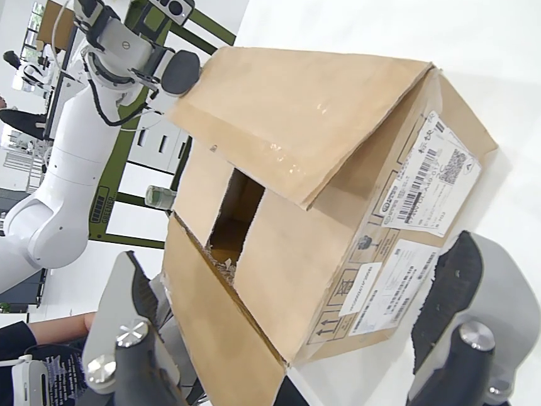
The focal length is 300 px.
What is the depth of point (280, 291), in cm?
24.8
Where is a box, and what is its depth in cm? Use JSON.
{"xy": [277, 223], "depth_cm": 25.8}
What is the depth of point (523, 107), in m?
0.272
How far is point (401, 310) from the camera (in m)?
0.317
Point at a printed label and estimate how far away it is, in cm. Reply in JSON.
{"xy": [439, 174], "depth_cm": 23.5}
